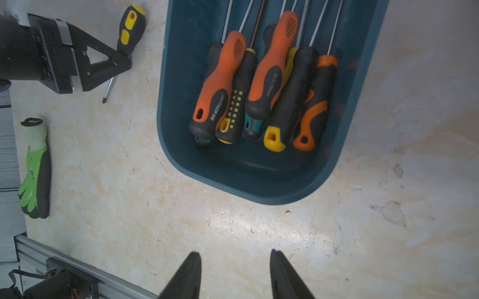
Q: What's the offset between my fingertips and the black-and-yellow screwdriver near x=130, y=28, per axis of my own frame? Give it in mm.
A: 147mm to the left, 134mm up, 217mm forward.
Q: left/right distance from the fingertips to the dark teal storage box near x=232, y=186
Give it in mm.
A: 4mm to the left.
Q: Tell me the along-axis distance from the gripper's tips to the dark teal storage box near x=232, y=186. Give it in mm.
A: 57mm.
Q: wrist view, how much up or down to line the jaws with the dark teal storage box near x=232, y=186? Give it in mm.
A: 2mm up.
